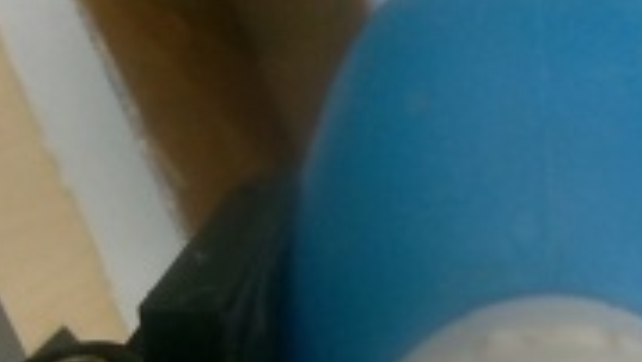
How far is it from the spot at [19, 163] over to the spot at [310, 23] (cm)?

20.8 centimetres

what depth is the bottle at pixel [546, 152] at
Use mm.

75 millimetres

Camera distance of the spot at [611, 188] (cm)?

7.3 centimetres

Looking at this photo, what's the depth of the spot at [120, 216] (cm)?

49.8 centimetres

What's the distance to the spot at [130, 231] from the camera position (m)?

0.497 metres

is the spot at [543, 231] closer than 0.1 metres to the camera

yes

